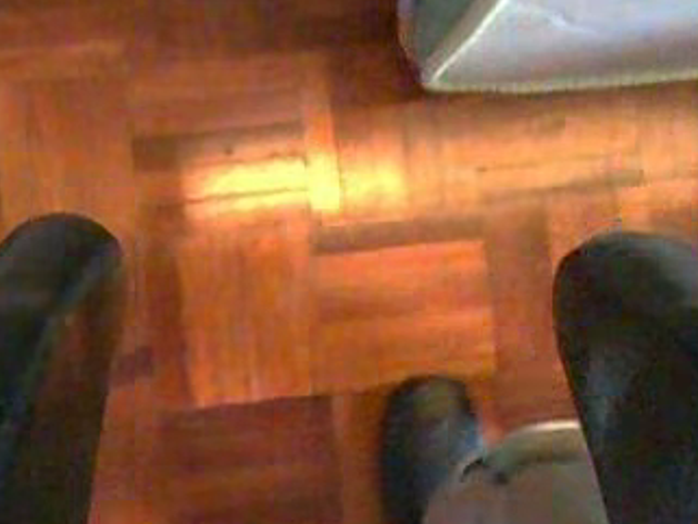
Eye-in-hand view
Query: Estimate the real-world distance between pixel (x=368, y=222) and pixel (x=620, y=435). Give it in millimetres.
Result: 569 millimeters
Query: At what distance from the camera does pixel (x=522, y=290) appear in millimetres?
Result: 670 millimeters
Query: Is pixel (x=168, y=151) farther from the camera than pixel (x=620, y=435)?
Result: yes
Query: Pick the nearer of pixel (x=368, y=222) and pixel (x=694, y=498).
Result: pixel (x=694, y=498)
Query: i need the depth for pixel (x=355, y=20)
Give it in millimetres.
Result: 650 millimeters
Query: Pixel (x=355, y=20) and pixel (x=694, y=498): distance in millimetres?
Result: 608 millimeters
Query: How distant is pixel (x=296, y=275) from pixel (x=168, y=151) in millimetres?
Result: 133 millimeters
Query: Camera distance of pixel (x=296, y=275) in millimetres?
Result: 656 millimeters
